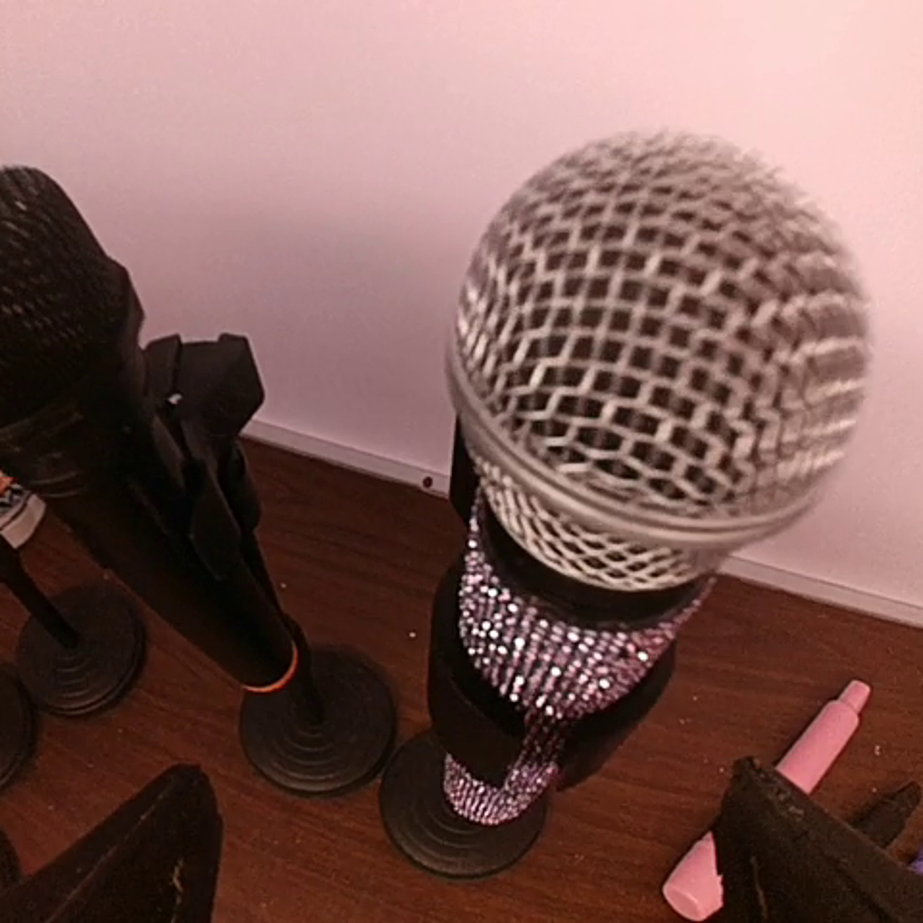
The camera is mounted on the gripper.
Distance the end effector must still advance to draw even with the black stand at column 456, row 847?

168 millimeters

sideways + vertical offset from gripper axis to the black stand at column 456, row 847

3 millimeters left, 279 millimeters down

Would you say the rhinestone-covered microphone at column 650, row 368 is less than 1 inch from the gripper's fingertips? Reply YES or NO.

NO

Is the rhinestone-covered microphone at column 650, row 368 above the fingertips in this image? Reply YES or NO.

YES

